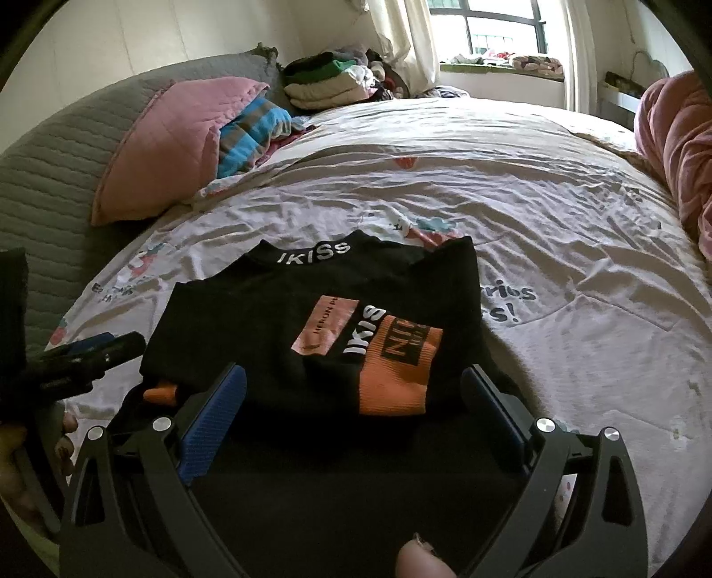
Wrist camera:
Compute the depth of the spot at pixel (436,513) in camera coordinates. Measure in mm.
Answer:
121
At which pixel can you see a crumpled strawberry-print sheet, and how far away, in mm?
Answer:
(556,222), 291 mm
Point to a pink pillow.
Answer:
(169,142)
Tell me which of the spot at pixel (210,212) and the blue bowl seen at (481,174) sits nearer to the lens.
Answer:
not in this picture
